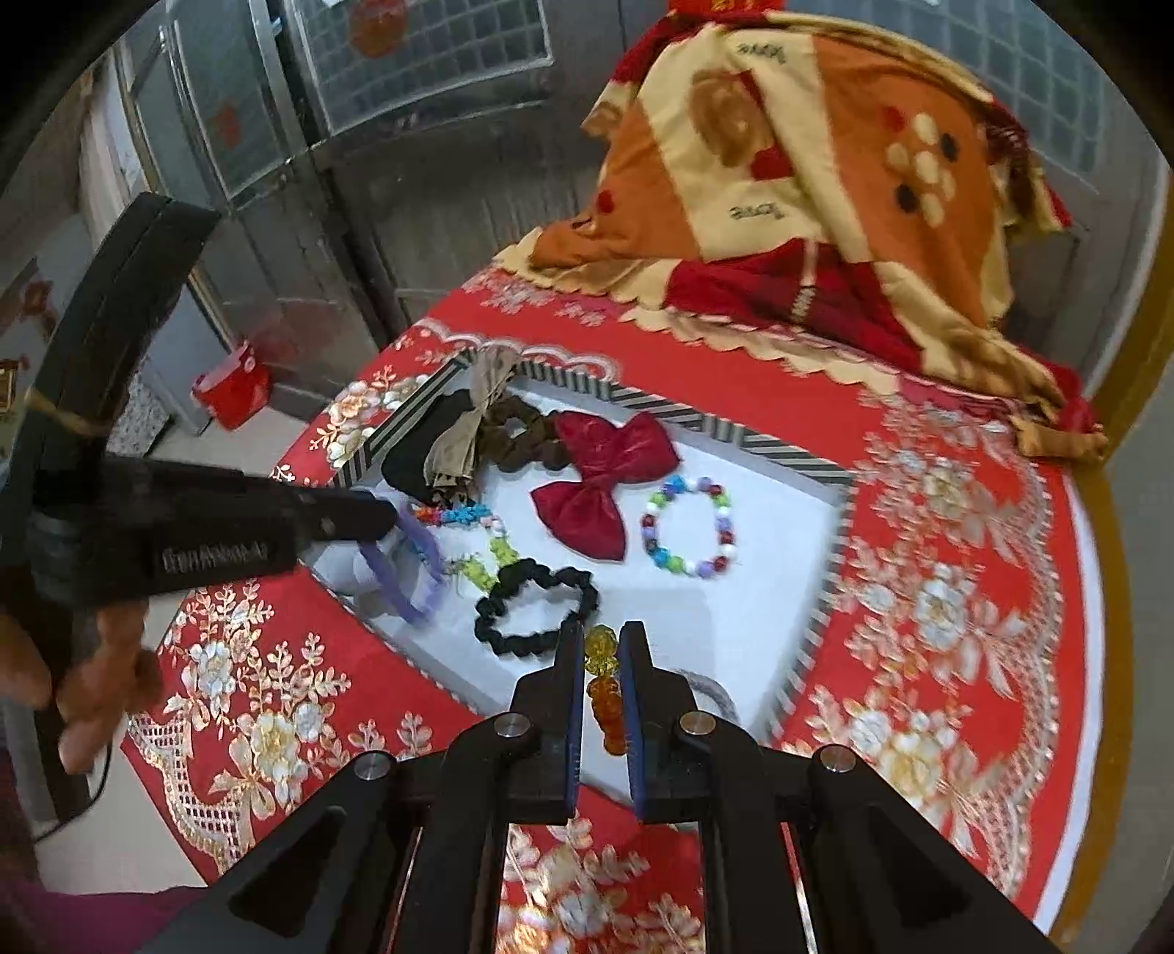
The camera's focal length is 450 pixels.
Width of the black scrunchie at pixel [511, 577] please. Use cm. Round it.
7 centimetres
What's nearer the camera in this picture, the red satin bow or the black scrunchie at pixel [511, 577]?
the black scrunchie
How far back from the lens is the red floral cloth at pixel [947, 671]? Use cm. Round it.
21 centimetres
